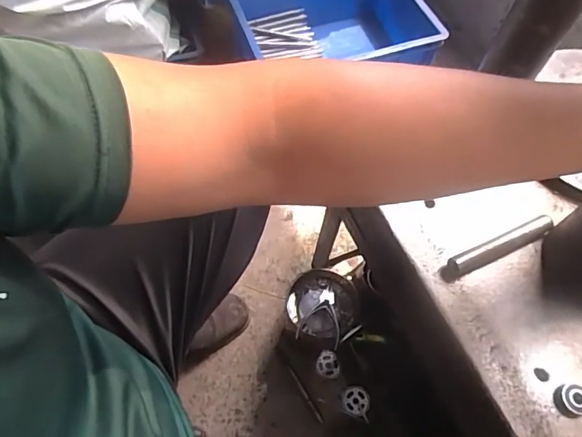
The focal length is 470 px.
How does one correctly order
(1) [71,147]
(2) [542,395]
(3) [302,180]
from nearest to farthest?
1. (1) [71,147]
2. (3) [302,180]
3. (2) [542,395]

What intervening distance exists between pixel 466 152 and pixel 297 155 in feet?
0.360

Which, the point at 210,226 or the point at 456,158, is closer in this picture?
the point at 456,158

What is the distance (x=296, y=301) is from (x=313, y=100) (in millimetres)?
605

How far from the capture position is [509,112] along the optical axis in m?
0.295

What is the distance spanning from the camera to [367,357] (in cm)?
90.8

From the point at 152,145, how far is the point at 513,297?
450mm

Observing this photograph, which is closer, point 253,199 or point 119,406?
point 253,199

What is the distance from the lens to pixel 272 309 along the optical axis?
949mm

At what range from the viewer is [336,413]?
86.2cm

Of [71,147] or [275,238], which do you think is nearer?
[71,147]

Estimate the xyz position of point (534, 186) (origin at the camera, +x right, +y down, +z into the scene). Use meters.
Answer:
(0.307, -0.041, 0.590)

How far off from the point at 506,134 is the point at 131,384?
1.120 ft

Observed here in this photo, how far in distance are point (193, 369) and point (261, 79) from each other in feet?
2.388

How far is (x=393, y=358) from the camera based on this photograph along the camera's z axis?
2.937ft

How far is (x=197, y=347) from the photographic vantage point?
2.802 ft

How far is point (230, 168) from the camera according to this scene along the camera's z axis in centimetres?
28.4

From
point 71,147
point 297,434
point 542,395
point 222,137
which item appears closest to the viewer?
point 71,147

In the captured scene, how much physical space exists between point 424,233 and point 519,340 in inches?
6.08

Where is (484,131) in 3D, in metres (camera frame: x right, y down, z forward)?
(0.122, -0.055, 0.295)

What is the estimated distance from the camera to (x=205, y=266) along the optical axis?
1.844 ft

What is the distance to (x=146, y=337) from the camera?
52.4 cm

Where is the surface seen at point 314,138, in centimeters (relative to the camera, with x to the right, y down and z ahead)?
(1.4, -4.8, 28.1)
